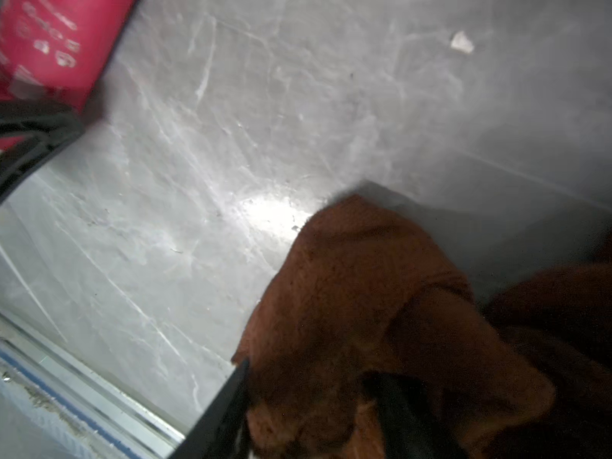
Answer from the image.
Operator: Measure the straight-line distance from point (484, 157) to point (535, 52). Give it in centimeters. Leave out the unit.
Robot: 2.6
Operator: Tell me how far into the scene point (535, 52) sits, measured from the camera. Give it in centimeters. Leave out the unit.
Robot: 6.4
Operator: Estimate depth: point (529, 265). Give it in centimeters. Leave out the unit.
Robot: 7.9
